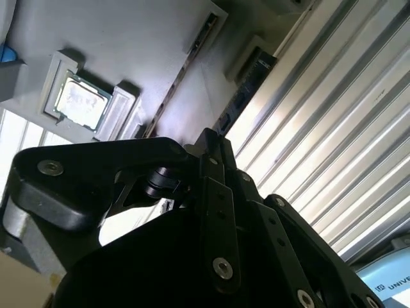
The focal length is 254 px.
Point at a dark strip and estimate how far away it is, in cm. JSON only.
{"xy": [247, 89], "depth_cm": 14.2}
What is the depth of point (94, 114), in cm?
20.0
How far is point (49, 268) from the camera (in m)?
0.06
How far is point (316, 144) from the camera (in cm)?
23.1
